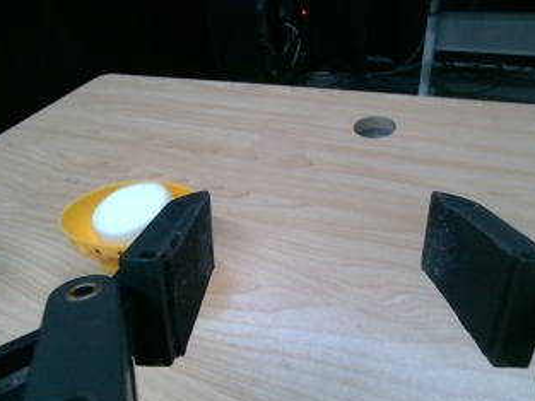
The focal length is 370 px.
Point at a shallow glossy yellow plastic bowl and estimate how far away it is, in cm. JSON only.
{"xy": [76, 219], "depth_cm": 31.1}
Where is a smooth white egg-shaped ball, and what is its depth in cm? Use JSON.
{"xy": [129, 209], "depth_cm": 28.8}
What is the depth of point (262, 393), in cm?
23.4
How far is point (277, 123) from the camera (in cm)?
47.7
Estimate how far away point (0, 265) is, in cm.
35.4
